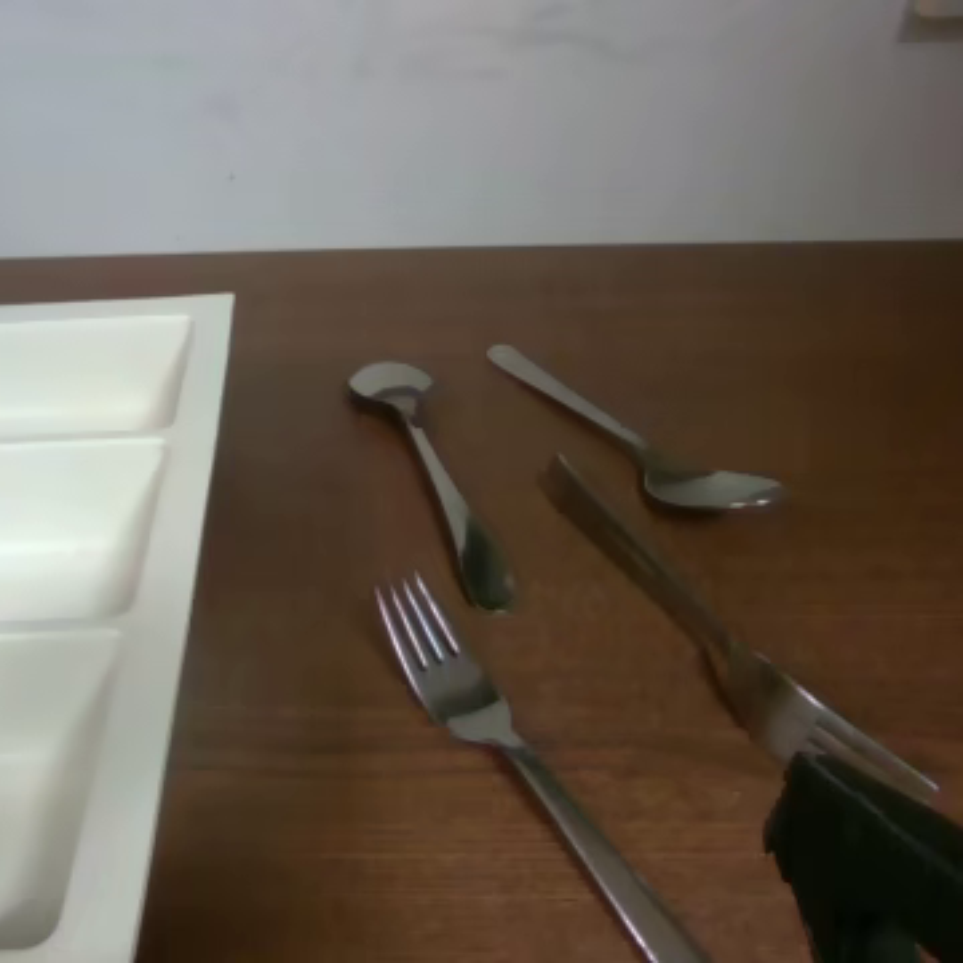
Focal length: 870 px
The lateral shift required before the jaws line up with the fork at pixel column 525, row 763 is 52mm to the right.
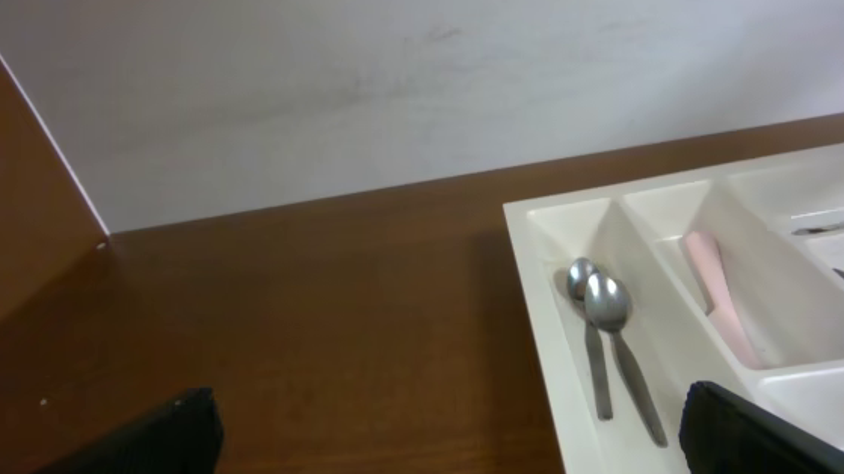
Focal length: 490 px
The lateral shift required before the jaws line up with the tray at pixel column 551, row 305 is 58mm to the right.
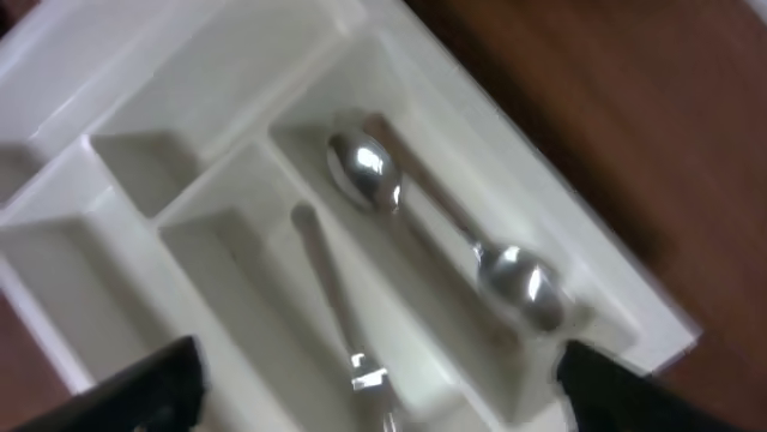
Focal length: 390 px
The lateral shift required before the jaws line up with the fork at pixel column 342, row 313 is 29mm to the left.
